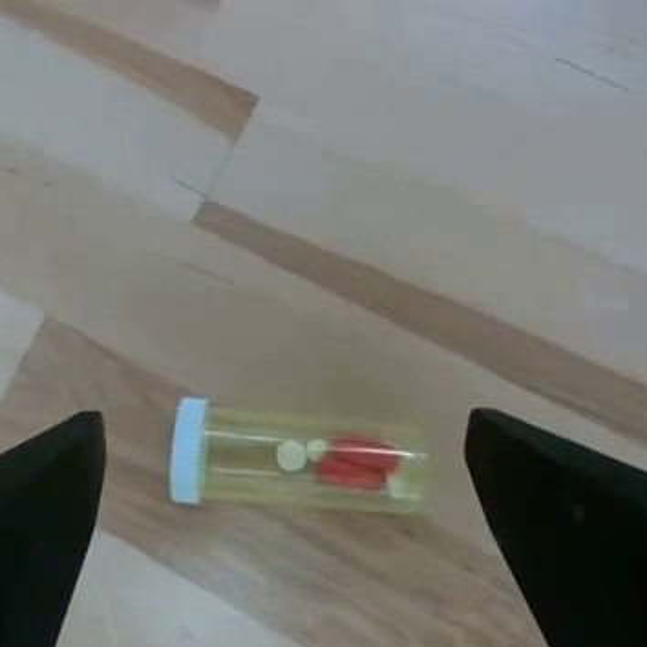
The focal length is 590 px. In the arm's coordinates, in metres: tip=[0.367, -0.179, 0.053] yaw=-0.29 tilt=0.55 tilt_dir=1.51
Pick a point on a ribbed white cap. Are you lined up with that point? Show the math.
Ribbed white cap: at (187, 465)
Going straight down, the gripper lands at: (304, 440)
Error right in the picture ≈ -0.029 m
Error up in the picture ≈ -0.005 m
Picture right, in the arm's axes = (cos(yaw), sin(yaw)) = (cos(-0.29), sin(-0.29)) = (0.958, -0.286)
Picture up, in the arm's axes = (-sin(yaw), cos(yaw)) = (0.286, 0.958)
Move = error right × picture right + error up × picture up = -0.029 × (0.958, -0.286) + (-0.005) × (0.286, 0.958) = (-0.029, 0.004) m
New position = tip + move = (0.367, -0.179) + (-0.029, 0.004) = (0.338, -0.175) m
Length of the move = √((-0.029)² + 0.004²) = 0.029 m
Lined up (within 0.02 m)? 0.029 ≥ 0.02, so no
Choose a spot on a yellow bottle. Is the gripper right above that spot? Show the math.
Yellow bottle: at (253, 456)
Going straight down, the gripper lands at: (304, 440)
Error right in the picture ≈ -0.014 m
Error up in the picture ≈ -0.004 m
Picture right, in the arm's axes = (cos(yaw), sin(yaw)) = (cos(-0.29), sin(-0.29)) = (0.958, -0.286)
Picture up, in the arm's axes = (-sin(yaw), cos(yaw)) = (0.286, 0.958)
Move = error right × picture right + error up × picture up = -0.014 × (0.958, -0.286) + (-0.004) × (0.286, 0.958) = (-0.015, 0.000) m
New position = tip + move = (0.367, -0.179) + (-0.015, 0.000) = (0.352, -0.179) m
Length of the move = √((-0.015)² + 0.000²) = 0.015 m
Lined up (within 0.02 m)? 0.015 < 0.02, so yes
